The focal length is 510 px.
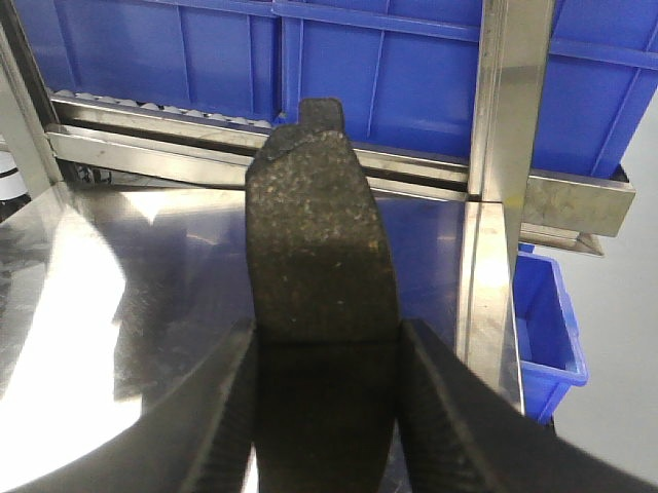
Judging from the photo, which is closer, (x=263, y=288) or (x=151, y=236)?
(x=263, y=288)

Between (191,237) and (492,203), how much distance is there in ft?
1.146

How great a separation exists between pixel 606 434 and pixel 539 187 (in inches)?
38.04

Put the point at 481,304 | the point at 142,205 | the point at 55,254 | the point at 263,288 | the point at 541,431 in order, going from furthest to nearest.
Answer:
the point at 142,205 > the point at 55,254 > the point at 481,304 > the point at 263,288 > the point at 541,431

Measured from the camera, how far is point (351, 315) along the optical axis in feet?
0.379

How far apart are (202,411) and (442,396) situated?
0.126 ft

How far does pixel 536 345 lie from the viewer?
1.197 metres

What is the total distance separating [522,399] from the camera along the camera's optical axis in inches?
15.01

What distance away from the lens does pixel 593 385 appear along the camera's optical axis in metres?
1.386

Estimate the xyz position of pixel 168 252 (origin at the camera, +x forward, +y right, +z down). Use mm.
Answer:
(552, -174, 24)

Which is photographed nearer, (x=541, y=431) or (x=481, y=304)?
(x=541, y=431)

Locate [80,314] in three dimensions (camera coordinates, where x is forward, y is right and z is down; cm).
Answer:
(47.7, -23.0, 7.9)

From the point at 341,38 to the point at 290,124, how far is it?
0.550 meters

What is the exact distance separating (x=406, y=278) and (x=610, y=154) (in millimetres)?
338

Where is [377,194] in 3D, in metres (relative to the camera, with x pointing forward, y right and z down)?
(0.643, 0.062, -0.045)

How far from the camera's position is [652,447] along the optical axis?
1259 millimetres

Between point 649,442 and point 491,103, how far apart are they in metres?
1.162

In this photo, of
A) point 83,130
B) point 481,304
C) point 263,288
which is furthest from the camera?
point 83,130

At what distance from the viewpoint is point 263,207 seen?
4.46 inches

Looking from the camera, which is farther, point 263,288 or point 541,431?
point 263,288

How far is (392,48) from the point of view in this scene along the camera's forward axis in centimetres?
62.1

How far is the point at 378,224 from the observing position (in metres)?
0.114

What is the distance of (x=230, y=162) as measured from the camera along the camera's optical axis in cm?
66.9
